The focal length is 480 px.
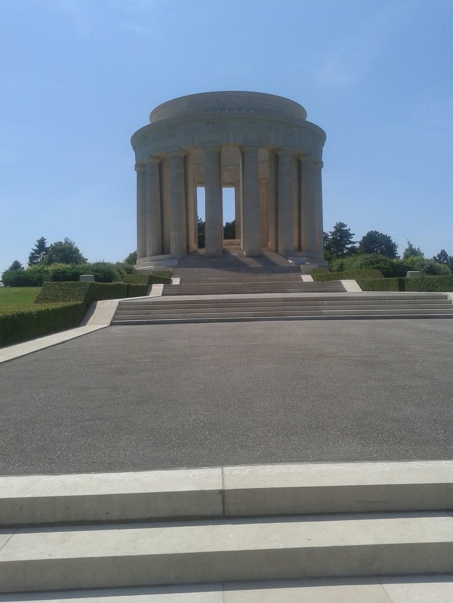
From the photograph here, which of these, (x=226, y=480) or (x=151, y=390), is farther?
(x=151, y=390)

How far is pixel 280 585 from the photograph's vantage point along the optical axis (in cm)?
316

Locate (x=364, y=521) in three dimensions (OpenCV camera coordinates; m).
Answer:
(1.01, 1.62, 3.53)

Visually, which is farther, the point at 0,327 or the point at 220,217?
the point at 220,217

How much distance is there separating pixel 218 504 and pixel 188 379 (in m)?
4.12

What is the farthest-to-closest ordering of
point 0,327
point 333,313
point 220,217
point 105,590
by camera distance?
point 220,217, point 333,313, point 0,327, point 105,590

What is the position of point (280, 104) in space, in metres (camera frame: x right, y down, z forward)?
(4.91, -17.91, 43.72)

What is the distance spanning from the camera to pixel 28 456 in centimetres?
451

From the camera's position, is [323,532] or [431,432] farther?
[431,432]

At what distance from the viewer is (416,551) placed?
10.6ft

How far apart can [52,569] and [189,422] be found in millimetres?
2361

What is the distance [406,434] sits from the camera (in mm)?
4891

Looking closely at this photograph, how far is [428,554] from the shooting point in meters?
3.25

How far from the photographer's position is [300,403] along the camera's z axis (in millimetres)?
6094

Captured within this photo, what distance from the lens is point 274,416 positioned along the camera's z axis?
220 inches

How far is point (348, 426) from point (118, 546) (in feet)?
9.09

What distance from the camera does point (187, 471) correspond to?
3984 mm

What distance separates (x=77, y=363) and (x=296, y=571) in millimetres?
7184

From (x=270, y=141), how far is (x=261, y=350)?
34.1m

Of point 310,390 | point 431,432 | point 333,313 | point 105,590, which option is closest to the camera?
point 105,590

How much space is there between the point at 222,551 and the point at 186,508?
49cm

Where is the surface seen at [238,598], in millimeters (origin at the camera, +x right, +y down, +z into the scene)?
(76, 1876, 3037)

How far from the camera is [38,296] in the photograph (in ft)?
64.3
